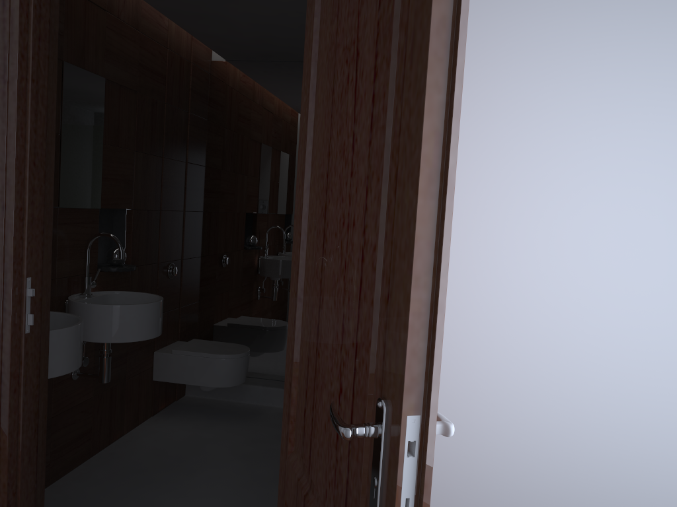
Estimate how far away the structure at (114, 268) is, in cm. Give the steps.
Opposite edges: (98, 268), (135, 268)
True size ≈ 19.4 cm
Size in the image = 135 - 98 = 37 px
Focal length ≈ 590 px
Distance from the camera = focal length × true size / size in the image = 590 × 19.4 / 37 = 309.4 cm
